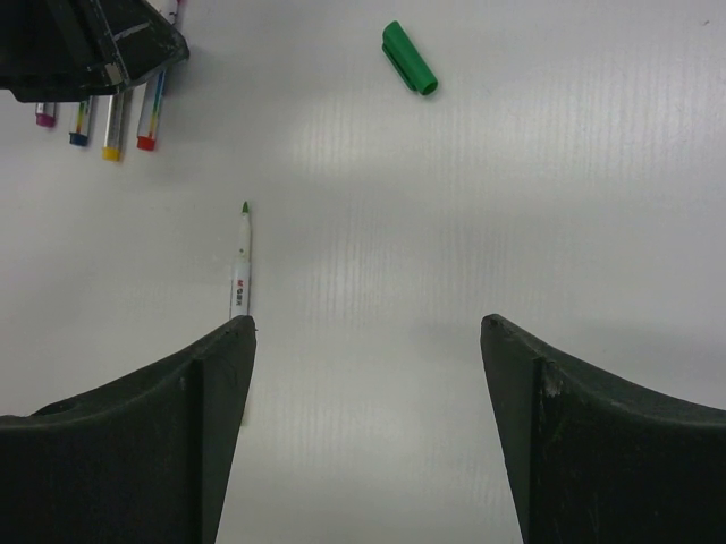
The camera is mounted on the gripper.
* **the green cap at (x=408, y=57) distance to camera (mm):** 231
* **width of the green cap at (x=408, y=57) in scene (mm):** 15
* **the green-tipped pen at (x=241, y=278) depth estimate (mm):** 262
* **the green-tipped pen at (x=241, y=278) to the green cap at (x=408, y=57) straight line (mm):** 153
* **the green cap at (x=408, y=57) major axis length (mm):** 43
